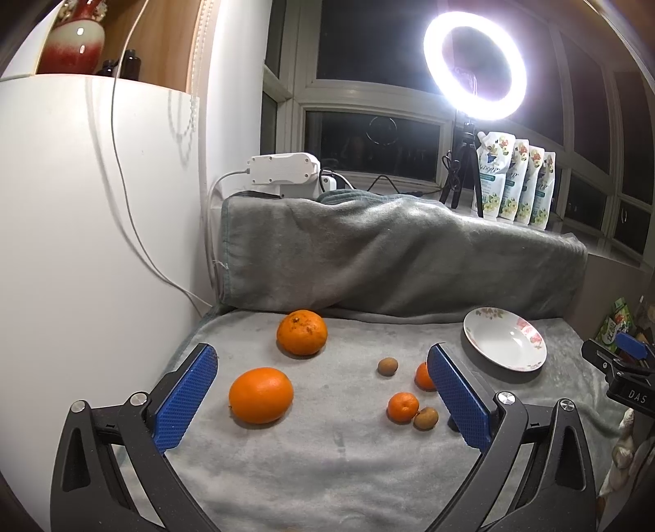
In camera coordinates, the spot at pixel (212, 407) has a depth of 255 mm.
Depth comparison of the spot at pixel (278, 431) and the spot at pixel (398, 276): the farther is the spot at pixel (398, 276).
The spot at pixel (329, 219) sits 366 mm from the camera.
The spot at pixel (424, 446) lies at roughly 217 mm from the camera.
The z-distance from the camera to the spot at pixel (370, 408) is 273 mm.
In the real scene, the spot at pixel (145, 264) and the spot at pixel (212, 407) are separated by 199 mm, point to point.
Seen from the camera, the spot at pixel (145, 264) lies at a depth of 265 mm.
